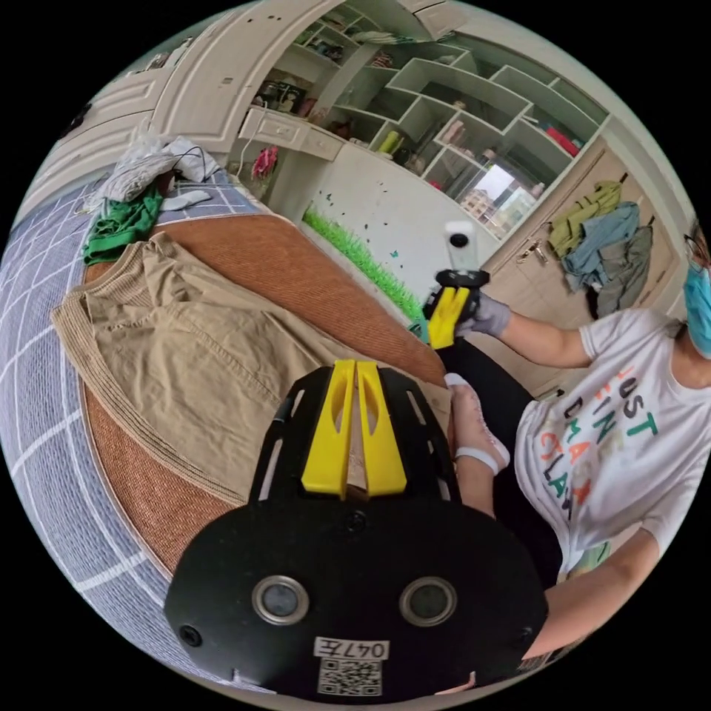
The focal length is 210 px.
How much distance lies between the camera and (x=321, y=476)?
2.53 inches

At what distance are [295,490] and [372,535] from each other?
0.029 meters

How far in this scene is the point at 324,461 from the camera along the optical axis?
6.9 cm

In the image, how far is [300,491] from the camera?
6.1 centimetres

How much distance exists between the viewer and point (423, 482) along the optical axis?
0.063 meters

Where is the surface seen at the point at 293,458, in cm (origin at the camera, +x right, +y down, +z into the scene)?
(-2.3, 3.5, 6.9)

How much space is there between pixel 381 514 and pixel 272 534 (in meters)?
0.031

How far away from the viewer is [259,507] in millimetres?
49

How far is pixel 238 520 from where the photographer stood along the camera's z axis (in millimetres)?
44

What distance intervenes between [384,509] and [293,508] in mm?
26

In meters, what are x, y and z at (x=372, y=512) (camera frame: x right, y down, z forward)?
(0.004, 0.041, 0.049)

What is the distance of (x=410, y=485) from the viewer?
6.3 centimetres

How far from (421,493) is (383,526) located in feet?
0.066

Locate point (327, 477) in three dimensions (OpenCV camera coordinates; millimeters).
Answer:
(-10, 38, 64)

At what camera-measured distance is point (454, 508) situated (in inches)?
1.91

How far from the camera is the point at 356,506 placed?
5.1cm
